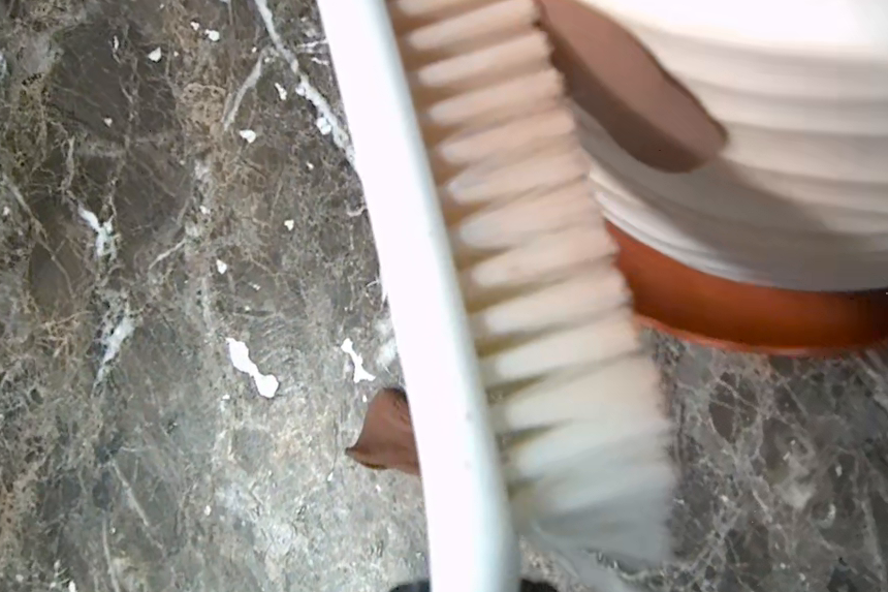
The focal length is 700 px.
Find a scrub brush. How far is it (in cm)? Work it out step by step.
Position in the image: (532, 387)
Edge pixels: (403, 364), (636, 330)
Apparent span = sqrt((636 - 403)^2 + (364 - 330)^2) = 235 px
True span ≈ 3.0 cm
Depth = focal length * true span / apparent span = 700 * 3.0 / 235 = 8.9 cm
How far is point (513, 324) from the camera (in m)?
0.087
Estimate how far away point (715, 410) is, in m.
0.227
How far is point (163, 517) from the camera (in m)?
0.269
